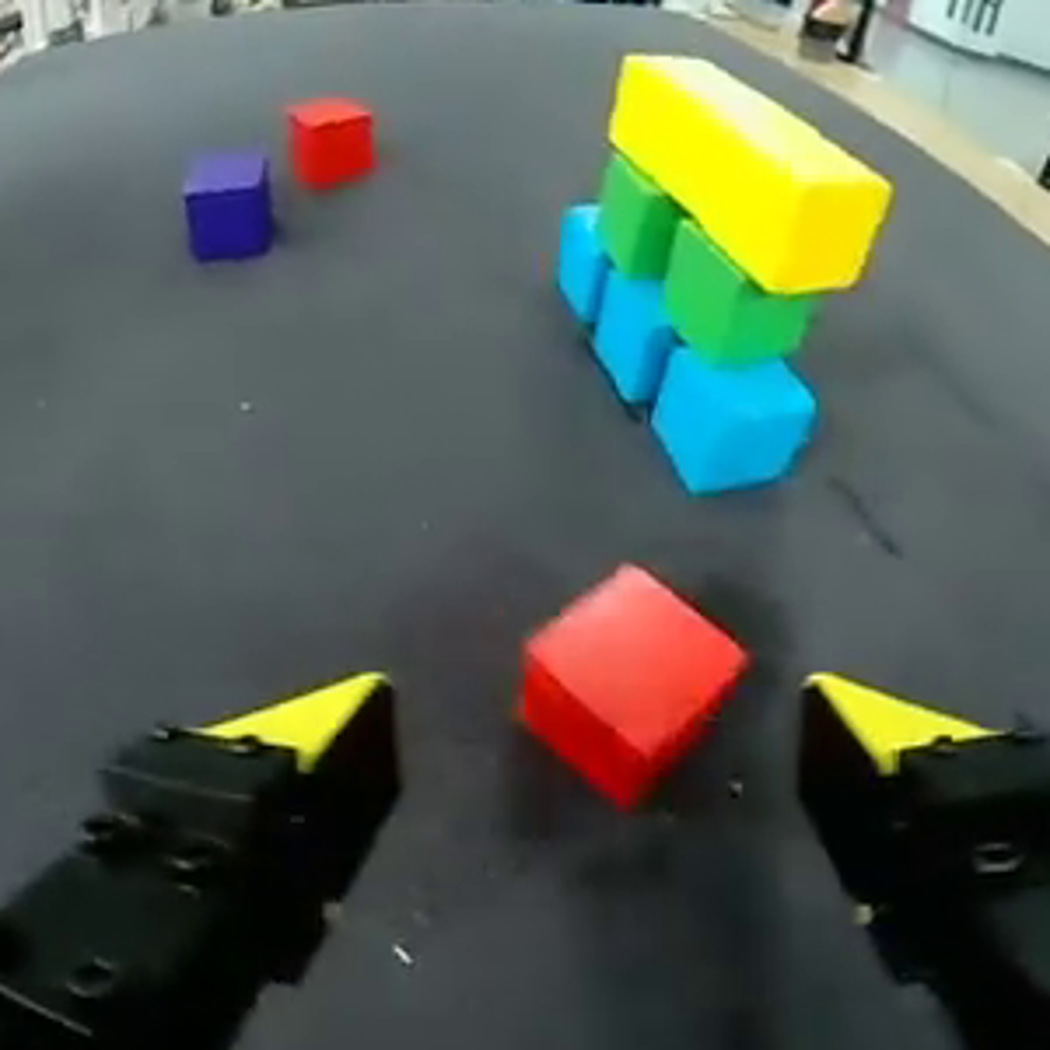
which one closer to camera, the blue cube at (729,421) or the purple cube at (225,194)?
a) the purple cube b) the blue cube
b) the blue cube
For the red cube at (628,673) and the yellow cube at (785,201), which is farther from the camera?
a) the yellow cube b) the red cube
a) the yellow cube
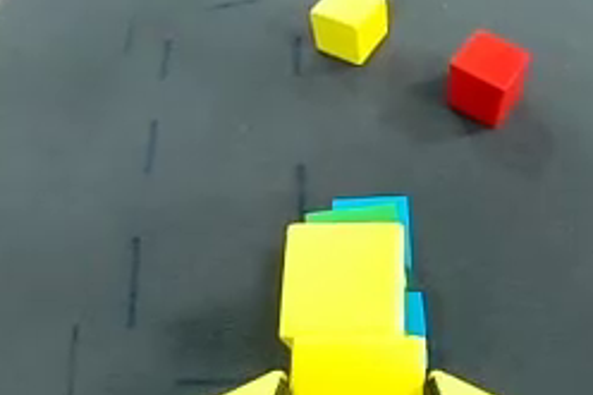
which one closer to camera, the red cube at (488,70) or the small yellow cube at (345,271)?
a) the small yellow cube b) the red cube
a) the small yellow cube
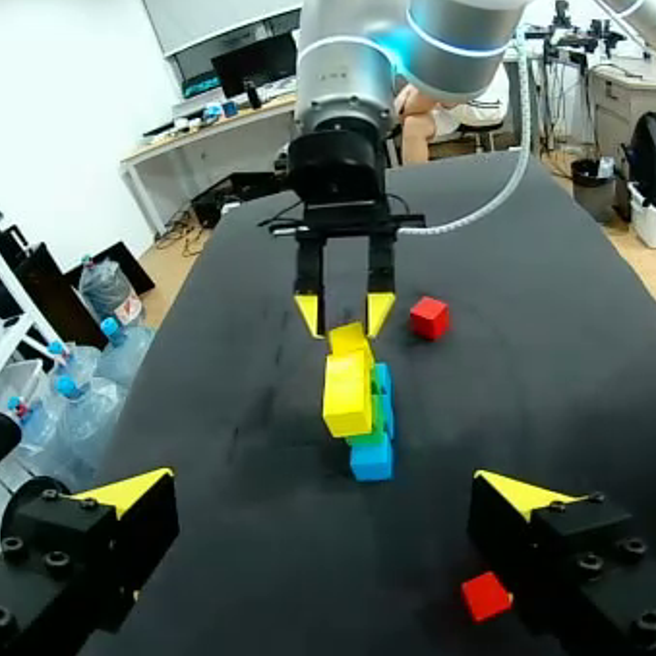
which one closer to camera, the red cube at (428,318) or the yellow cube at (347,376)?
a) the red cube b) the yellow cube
b) the yellow cube
